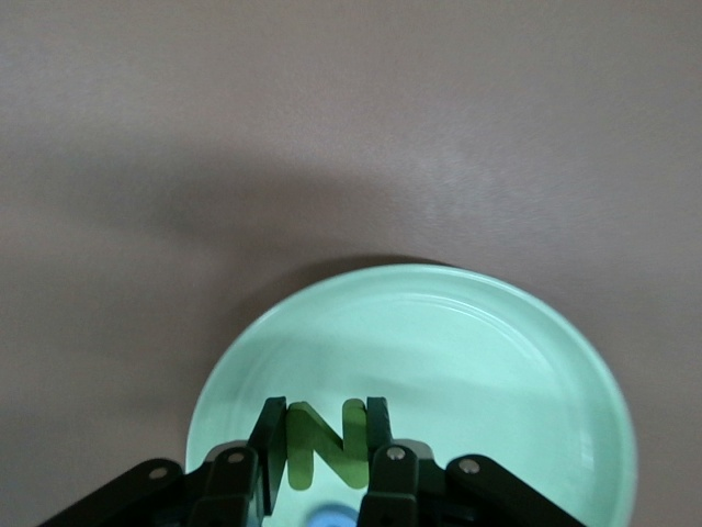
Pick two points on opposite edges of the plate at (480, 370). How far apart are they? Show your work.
True size ≈ 18.1 cm
Opposite edges: (224, 355), (628, 411)
Apparent size = √((628 − 224)² + (411 − 355)²) = 408 px
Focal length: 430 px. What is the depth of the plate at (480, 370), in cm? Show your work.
Depth = focal length × true size / apparent size = 430 × 18.1 / 408 = 19.1 cm
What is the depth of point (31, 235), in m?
0.199
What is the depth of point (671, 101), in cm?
19.0
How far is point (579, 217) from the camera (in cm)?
19.9
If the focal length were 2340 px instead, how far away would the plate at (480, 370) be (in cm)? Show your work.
Depth = focal length × true size / apparent size = 2340 × 18.1 / 408 = 103.8 cm
